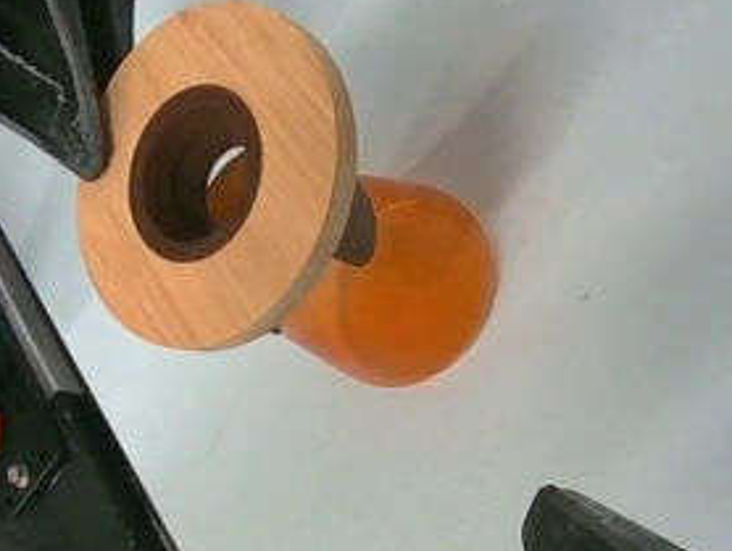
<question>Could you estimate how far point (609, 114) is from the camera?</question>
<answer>433 millimetres</answer>
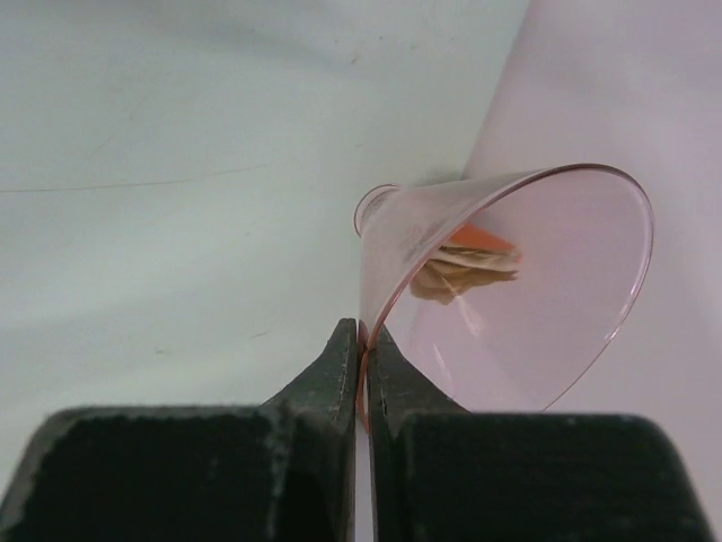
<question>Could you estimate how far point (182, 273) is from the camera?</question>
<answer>393 millimetres</answer>
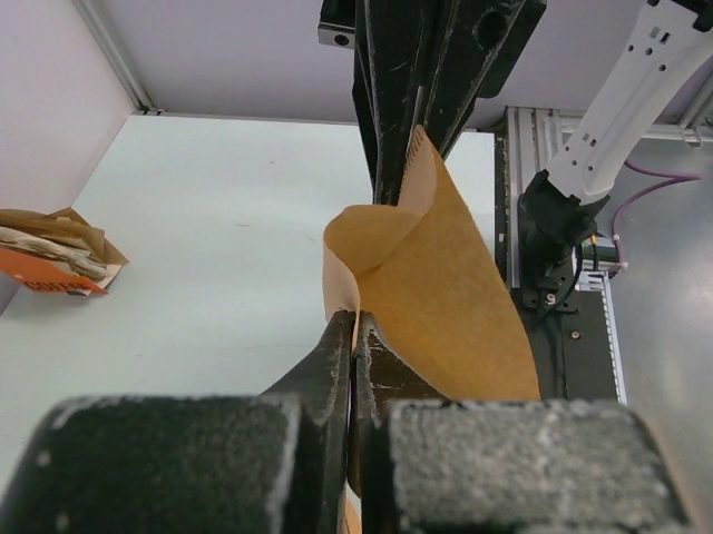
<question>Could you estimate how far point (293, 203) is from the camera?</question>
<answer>705 millimetres</answer>
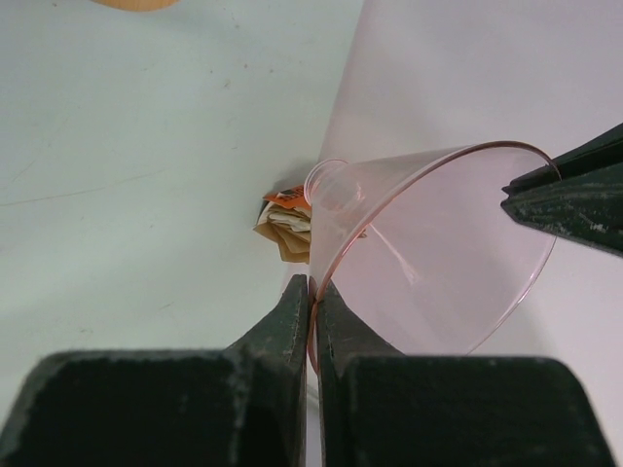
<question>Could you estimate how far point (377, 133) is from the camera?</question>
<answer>662 millimetres</answer>
